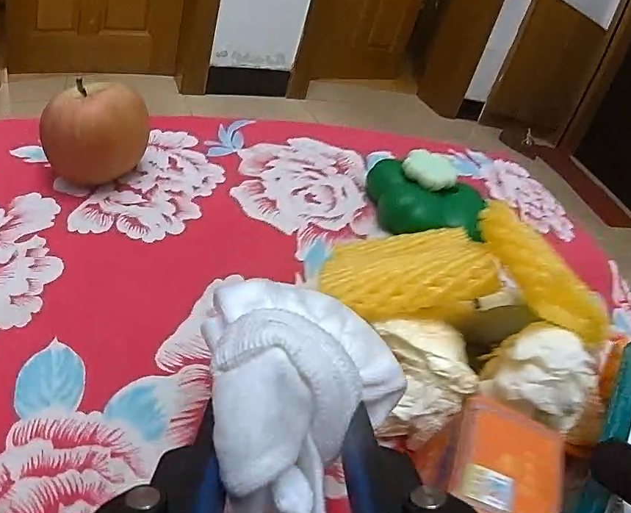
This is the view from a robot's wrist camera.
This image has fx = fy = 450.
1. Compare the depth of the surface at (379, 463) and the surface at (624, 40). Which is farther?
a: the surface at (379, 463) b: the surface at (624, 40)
b: the surface at (624, 40)
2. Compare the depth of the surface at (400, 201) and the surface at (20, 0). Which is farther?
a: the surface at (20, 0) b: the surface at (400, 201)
a: the surface at (20, 0)
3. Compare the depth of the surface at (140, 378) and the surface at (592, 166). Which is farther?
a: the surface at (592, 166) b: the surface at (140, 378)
a: the surface at (592, 166)
